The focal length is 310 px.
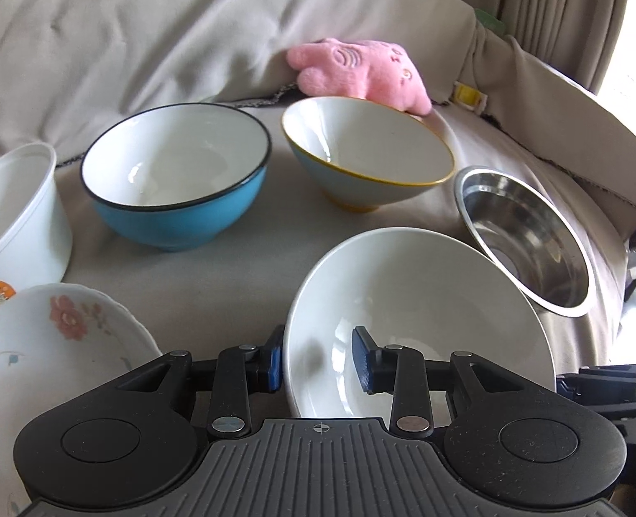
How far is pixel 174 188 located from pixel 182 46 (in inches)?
8.54

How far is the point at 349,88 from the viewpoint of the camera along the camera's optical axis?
400 mm

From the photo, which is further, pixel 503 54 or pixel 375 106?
pixel 503 54

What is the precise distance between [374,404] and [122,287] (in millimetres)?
179

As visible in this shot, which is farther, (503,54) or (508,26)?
(508,26)

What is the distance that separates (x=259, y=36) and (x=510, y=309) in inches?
17.11

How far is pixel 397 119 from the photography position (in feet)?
0.96

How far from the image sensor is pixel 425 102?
0.46 meters

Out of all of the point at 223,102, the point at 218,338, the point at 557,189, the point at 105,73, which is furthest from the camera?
the point at 557,189

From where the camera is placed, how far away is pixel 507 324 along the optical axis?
0.519ft

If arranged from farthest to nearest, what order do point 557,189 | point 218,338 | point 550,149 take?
point 550,149, point 557,189, point 218,338

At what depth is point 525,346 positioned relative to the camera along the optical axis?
148 mm

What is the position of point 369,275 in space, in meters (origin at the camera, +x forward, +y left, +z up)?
(0.164, -0.027, -0.009)

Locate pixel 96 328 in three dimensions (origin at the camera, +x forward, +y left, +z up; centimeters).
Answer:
(14.3, 12.7, -4.0)

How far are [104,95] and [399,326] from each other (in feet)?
1.35

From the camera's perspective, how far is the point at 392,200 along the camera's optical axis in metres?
0.24

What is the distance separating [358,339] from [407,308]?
0.06 m

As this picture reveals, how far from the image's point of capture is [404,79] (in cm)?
42.1

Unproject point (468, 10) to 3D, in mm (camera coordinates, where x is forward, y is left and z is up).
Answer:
(530, -379, 624)

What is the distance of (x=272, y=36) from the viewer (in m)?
0.36

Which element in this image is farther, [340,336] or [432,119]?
[432,119]

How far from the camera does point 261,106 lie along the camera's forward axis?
1.295 ft

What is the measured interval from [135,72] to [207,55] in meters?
0.10
